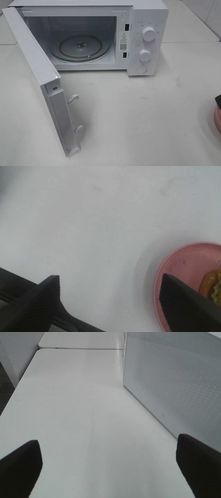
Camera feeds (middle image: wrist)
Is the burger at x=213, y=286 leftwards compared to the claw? No.
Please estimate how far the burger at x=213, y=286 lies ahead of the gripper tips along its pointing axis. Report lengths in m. 0.133 m.
